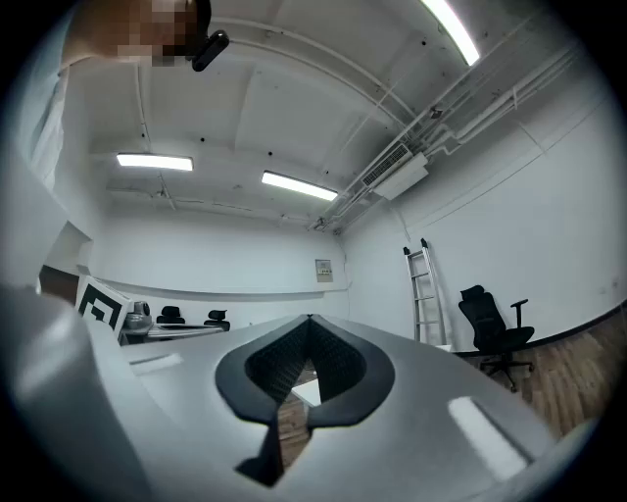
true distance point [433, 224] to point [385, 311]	1.65 metres.
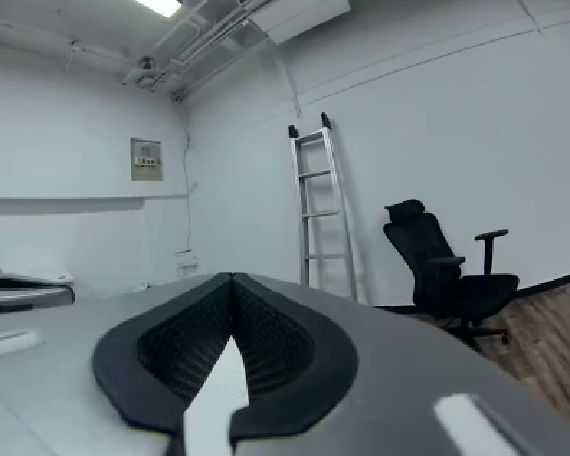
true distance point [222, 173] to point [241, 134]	0.49 metres.
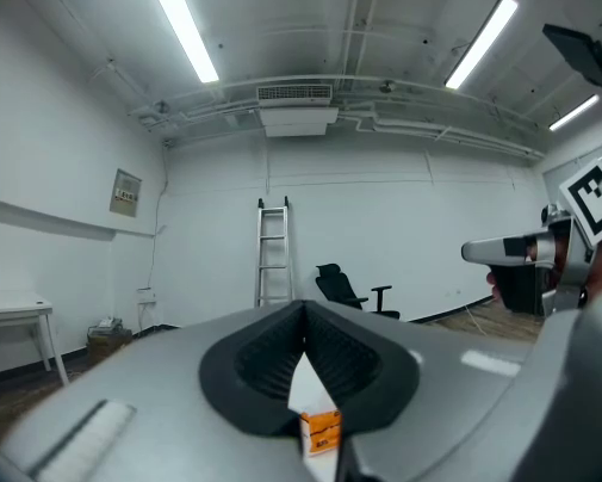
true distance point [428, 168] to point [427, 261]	1.37 metres.
